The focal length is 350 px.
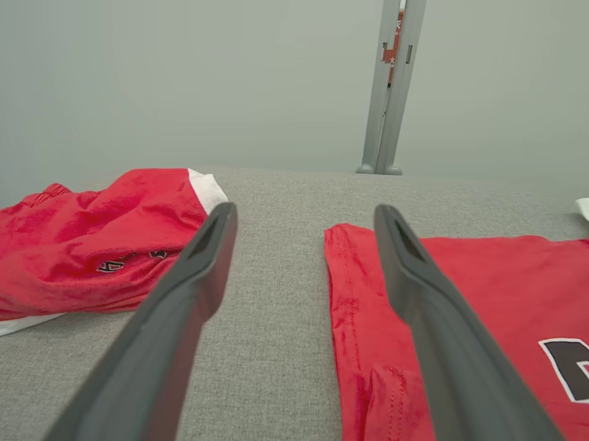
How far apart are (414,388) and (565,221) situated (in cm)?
30.9

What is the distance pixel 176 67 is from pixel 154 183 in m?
0.443

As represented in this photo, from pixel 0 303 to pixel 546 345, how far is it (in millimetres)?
361

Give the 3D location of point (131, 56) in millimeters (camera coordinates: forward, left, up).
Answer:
(656, 322, 325)

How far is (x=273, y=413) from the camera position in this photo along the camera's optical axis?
0.660 feet

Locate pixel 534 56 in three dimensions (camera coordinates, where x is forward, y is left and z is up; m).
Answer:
(0.659, -0.480, 0.327)

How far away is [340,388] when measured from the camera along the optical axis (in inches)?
7.92

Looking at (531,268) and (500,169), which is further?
(500,169)

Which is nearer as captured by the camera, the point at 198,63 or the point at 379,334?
the point at 379,334

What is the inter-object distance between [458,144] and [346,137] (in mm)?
253

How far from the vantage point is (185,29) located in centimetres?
63.2

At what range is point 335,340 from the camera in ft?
0.738

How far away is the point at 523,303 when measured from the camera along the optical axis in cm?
26.2

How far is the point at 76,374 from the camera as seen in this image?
0.215 m

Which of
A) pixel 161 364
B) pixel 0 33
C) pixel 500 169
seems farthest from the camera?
pixel 500 169

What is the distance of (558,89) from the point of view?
2.274ft

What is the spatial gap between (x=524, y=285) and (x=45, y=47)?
2.814 feet

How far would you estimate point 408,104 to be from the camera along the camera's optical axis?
71.6 cm

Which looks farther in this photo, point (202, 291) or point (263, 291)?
point (263, 291)

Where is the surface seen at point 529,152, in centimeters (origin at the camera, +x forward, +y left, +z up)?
(77.1, -53.5, 15.5)

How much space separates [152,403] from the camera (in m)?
0.060

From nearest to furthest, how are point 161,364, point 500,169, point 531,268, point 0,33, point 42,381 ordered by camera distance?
point 161,364 → point 42,381 → point 531,268 → point 0,33 → point 500,169

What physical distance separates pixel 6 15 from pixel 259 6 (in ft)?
1.584
